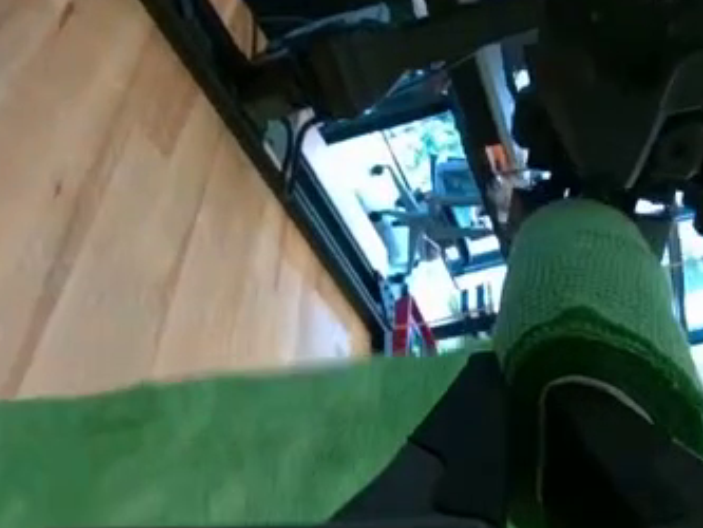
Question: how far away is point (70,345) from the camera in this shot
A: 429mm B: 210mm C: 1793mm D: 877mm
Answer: A

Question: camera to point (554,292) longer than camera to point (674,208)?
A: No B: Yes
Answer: A

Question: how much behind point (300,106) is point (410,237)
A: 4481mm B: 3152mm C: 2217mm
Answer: B

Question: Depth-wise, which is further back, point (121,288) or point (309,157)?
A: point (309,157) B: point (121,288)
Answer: A

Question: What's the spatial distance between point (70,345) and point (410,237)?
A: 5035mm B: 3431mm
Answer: B

